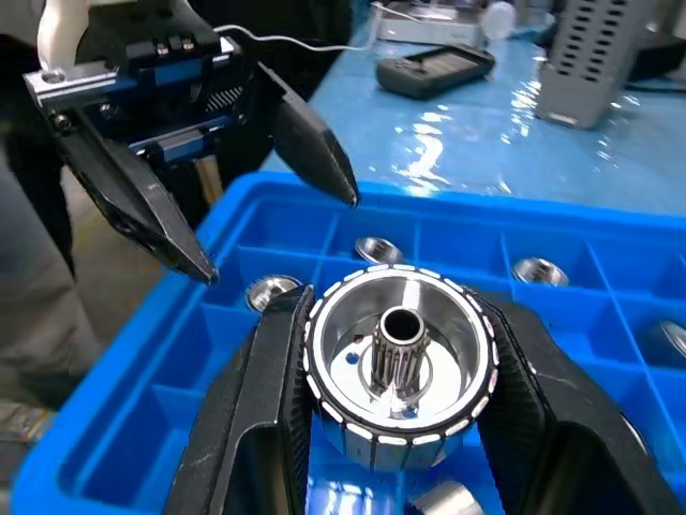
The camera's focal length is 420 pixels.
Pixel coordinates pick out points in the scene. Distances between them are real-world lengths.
Operator: How far apart, point to point, are pixel column 593, row 244 and pixel column 590, row 338?
Robot: 5 cm
Operator: Tell me how far into the scene pixel column 426, row 77 sits, measured from the camera.
Robot: 53 cm
Operator: What's the straight distance from pixel column 647, row 329 over to pixel column 185, row 370?
Robot: 23 cm
